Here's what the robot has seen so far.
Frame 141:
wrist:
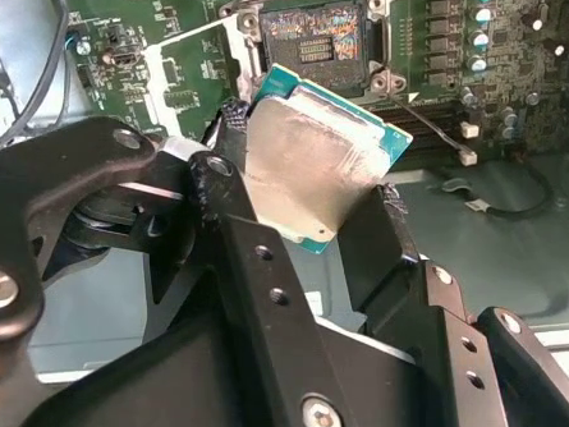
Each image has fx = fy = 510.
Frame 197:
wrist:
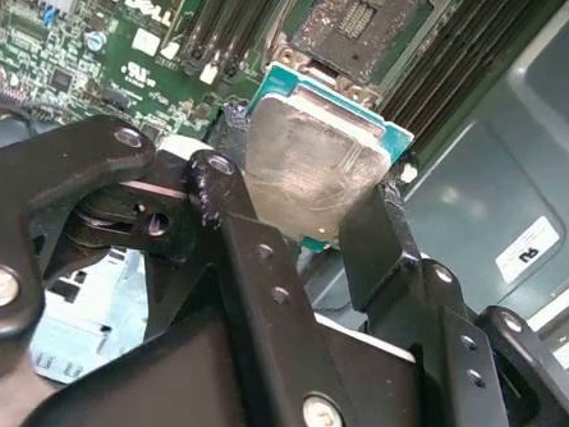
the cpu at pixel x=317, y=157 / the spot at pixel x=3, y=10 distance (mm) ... 225
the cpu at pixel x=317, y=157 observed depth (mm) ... 144
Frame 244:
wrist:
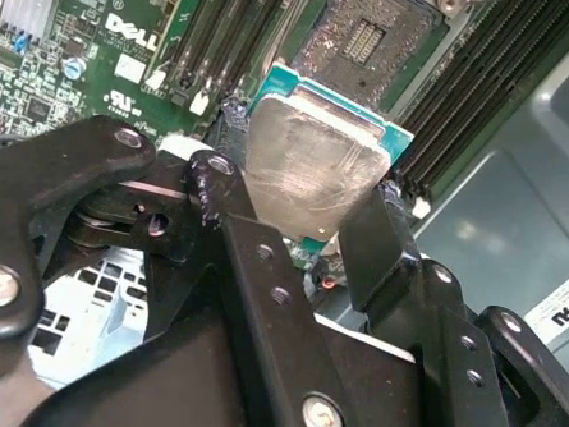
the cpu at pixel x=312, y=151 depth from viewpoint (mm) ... 142
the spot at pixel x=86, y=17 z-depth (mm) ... 236
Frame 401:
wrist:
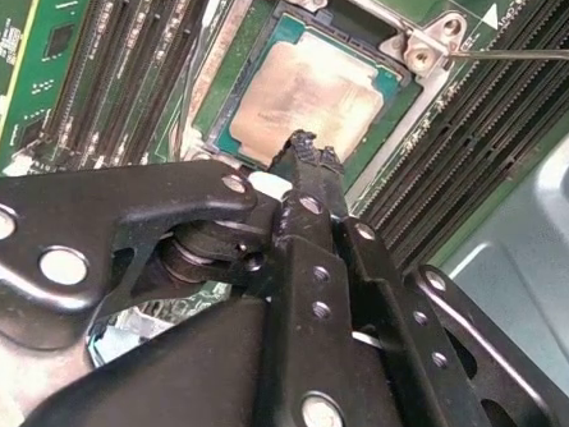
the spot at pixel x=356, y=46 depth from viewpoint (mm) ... 163
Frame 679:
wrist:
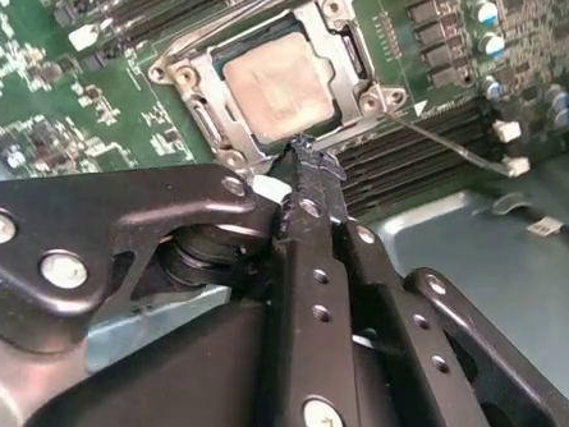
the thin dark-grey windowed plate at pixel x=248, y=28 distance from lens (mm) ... 213
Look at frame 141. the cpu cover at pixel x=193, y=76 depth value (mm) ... 301
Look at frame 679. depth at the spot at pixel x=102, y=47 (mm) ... 205
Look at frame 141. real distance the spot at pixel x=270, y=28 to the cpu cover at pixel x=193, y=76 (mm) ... 55
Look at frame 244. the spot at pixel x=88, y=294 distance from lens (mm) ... 310
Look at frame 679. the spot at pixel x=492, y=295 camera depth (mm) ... 214
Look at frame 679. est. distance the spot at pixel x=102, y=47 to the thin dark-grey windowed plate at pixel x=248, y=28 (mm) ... 61
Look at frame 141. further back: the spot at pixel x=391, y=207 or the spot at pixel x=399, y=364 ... spot at pixel x=391, y=207
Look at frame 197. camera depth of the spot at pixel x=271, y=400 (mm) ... 62
